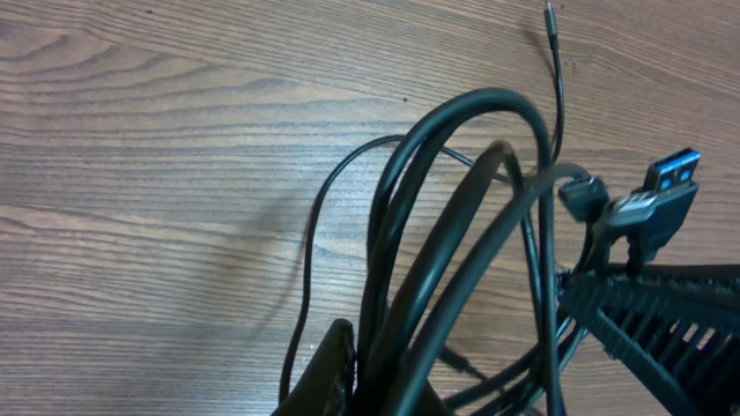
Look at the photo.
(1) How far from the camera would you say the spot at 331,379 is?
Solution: It's roughly 6.5 cm from the lens.
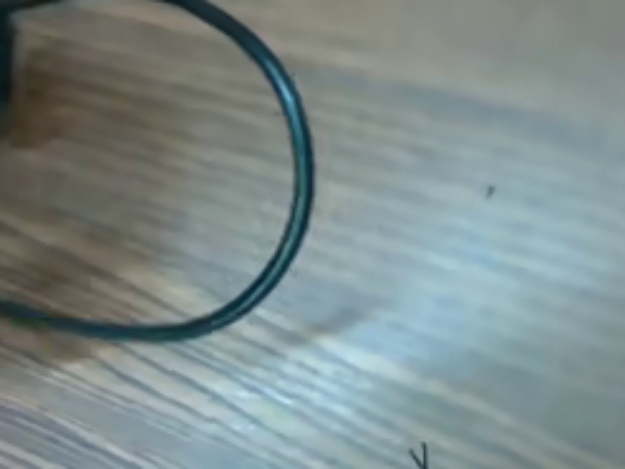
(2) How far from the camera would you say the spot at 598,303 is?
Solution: It's roughly 31.2 cm from the lens.
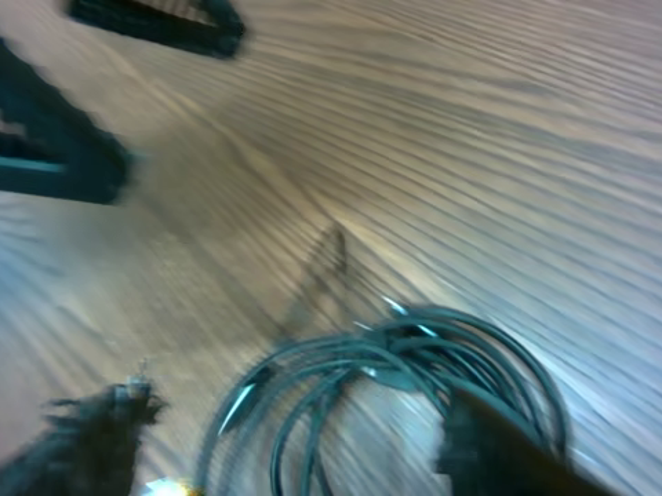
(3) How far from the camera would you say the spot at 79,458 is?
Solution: It's roughly 6.5 cm from the lens.
